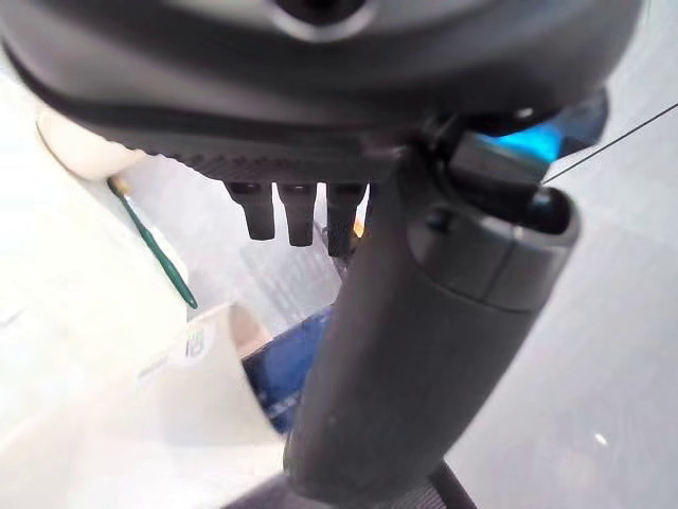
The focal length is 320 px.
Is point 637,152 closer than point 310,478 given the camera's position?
No

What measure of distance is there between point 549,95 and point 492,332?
0.136 feet

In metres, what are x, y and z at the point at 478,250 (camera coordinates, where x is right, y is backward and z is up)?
(0.024, -0.055, 0.003)

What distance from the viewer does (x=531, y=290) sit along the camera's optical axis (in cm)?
5.8

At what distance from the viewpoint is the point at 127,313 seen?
0.327m

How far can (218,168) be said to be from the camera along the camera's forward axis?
71 mm

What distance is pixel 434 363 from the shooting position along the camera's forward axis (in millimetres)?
70

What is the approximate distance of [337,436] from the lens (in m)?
0.094

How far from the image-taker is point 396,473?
0.314ft

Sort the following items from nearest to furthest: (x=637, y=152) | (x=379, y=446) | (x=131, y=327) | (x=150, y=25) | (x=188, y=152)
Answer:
(x=150, y=25) < (x=188, y=152) < (x=379, y=446) < (x=131, y=327) < (x=637, y=152)

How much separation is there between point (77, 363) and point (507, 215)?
0.977 ft

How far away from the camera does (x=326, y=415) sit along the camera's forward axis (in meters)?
0.092

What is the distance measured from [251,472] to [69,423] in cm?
6.3

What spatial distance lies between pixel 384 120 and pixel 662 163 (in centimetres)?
82.8

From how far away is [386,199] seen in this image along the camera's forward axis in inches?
2.50

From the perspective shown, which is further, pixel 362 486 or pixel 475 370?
pixel 362 486

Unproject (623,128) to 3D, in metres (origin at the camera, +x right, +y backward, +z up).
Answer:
(0.525, -0.592, 0.255)

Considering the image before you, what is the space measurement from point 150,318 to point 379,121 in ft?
1.308

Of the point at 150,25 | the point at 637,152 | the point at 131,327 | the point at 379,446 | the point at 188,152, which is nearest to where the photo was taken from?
the point at 150,25

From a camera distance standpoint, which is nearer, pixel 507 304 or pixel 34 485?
pixel 507 304

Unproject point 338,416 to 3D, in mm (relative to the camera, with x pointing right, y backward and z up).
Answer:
(-1, -90, -42)

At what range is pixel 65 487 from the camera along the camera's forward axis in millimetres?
97
